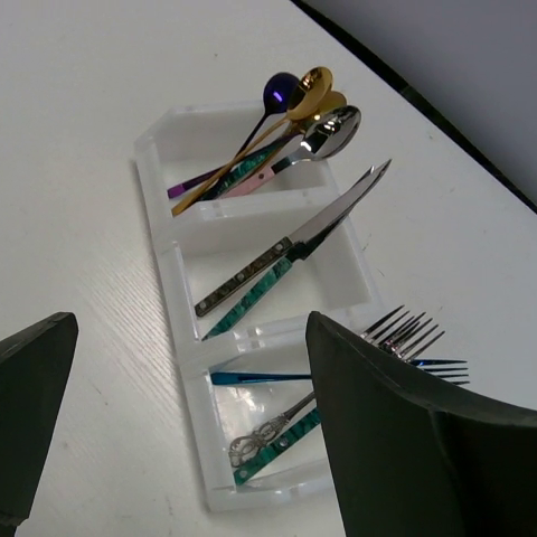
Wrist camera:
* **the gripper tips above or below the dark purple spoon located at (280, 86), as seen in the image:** below
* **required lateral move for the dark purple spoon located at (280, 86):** right
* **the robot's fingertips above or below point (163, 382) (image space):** above
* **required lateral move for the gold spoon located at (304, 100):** right
